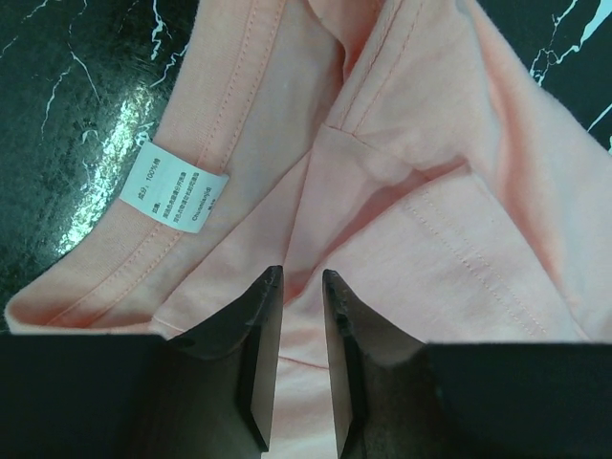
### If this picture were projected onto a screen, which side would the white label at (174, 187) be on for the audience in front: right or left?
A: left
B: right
A

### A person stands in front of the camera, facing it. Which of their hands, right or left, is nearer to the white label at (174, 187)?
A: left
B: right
B

